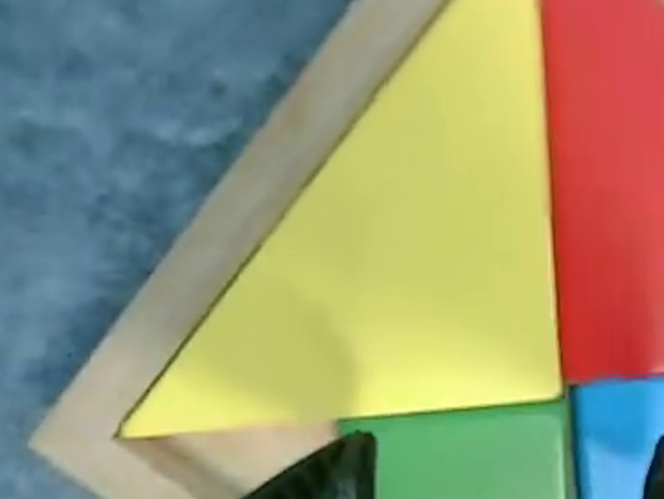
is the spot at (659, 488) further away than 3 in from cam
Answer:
Yes
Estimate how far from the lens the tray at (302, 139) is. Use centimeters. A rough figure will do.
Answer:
12 cm
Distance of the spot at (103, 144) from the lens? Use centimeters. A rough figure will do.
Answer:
13 cm
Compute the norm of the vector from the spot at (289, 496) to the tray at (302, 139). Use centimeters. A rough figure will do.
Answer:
5 cm
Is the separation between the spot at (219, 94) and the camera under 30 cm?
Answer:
Yes
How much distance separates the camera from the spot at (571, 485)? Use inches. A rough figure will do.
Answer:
5 in
